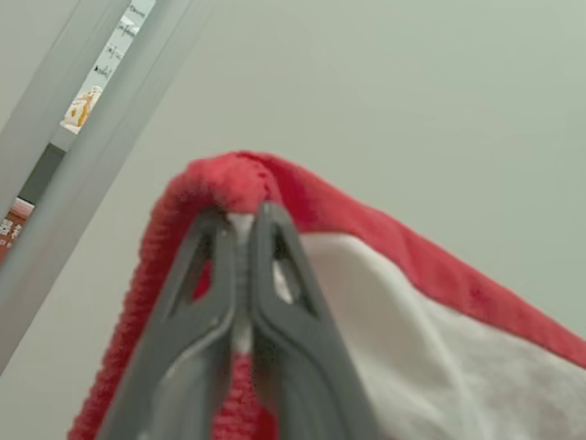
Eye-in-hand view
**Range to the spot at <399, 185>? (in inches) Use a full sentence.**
The depth of the spot at <399, 185> is 23.9 in.

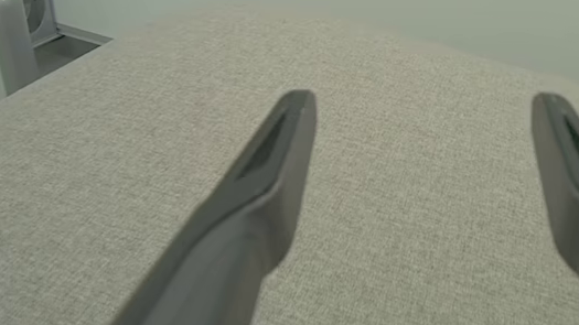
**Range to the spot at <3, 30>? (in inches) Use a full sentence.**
The depth of the spot at <3, 30> is 28.8 in.

